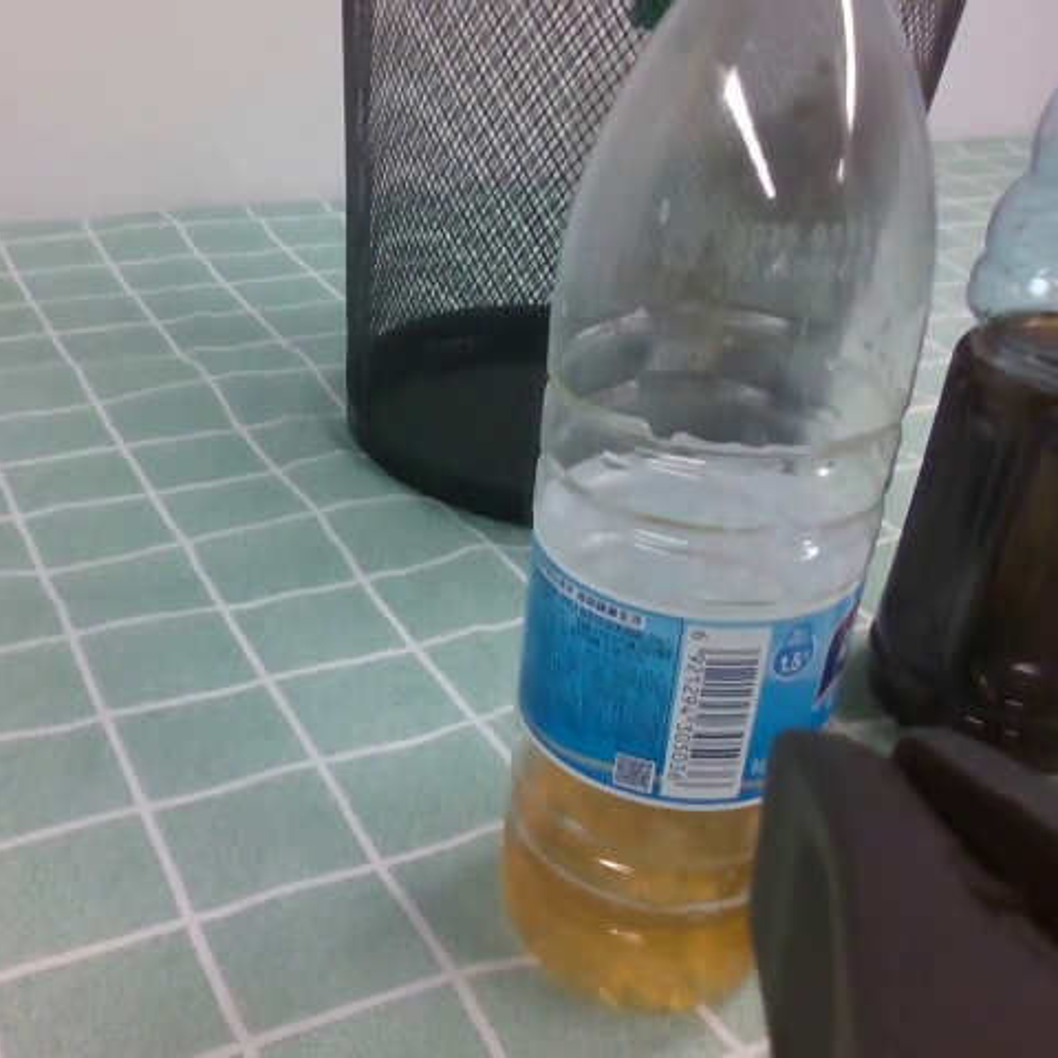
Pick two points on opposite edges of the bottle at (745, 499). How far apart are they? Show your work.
Actual size ≈ 6.0 cm
Edges: (541, 459), (878, 526)
Apparent size = √((878 − 541)² + (526 − 459)²) = 344 px
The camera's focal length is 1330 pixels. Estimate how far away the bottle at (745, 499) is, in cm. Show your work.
Distance from the camera = focal length × actual size ÷ apparent size = 1330 × 6.0 ÷ 344 = 23.2 cm
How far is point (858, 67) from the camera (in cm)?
20.6
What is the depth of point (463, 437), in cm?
47.3
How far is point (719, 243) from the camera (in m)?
0.215
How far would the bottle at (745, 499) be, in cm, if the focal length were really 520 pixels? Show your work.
Distance from the camera = focal length × actual size ÷ apparent size = 520 × 6.0 ÷ 344 = 9.1 cm
